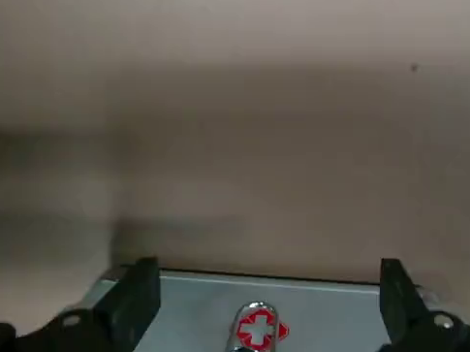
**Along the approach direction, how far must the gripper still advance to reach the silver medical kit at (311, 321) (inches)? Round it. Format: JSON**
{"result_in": 3}

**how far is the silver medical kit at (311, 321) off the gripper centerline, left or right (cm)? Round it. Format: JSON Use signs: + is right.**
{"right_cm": 2}

